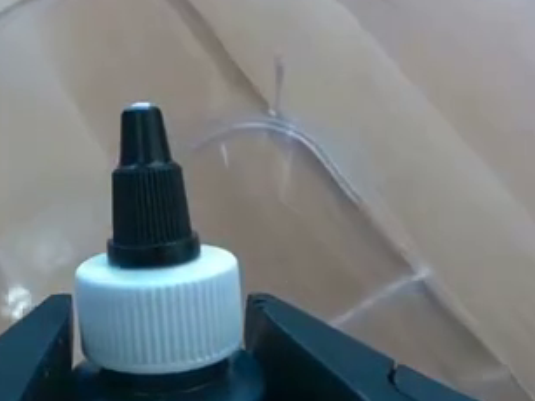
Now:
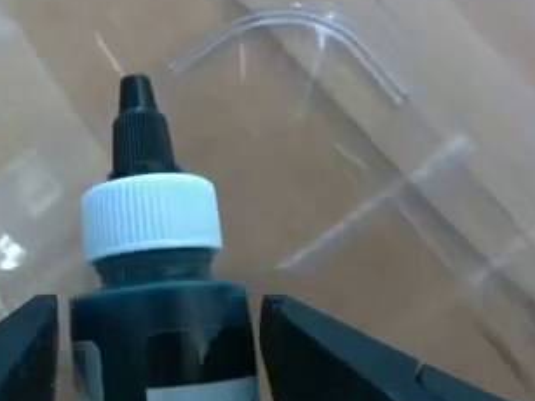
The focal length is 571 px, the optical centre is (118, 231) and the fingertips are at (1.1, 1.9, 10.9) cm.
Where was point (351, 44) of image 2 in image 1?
[316, 150]
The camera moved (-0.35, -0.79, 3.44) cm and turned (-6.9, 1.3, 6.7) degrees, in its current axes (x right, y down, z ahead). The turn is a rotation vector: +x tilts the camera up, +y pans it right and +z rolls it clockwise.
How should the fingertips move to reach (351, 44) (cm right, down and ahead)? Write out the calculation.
In image 1: (316, 150)
Lens distortion: small
Without the rotation = (316, 150) rotated by (6.9, -1.3, -6.7) degrees = (292, 57)
Disparity in x = 292 - 351 = -59 px
Pixels from centre = 292 - 118 = 174 px
Depth = (focal length * move right - pixels from centre * move ahead) / disparity = (571 * (-0.35) - 174 * 3.44) / (-59) = (-199.85 - 598.56) / (-59) = -798.41 / (-59) = 13.5 cm
Right of the camera = (x - centre x) * depth / focal length = (351 - 118) * 13.5 / 571 = 5.5 cm
Down from the camera = (y - centre y) * depth / focal length = (44 - 231) * 13.5 / 571 = -4.4 cm
From the fingertips = (right, down, depth) - fingertips = (5.5, -4.4, 13.5) - (1.1, 1.9, 10.9) = (4.4, -6.3, 2.6) cm
If I closed now, would that point be between the fingertips? no
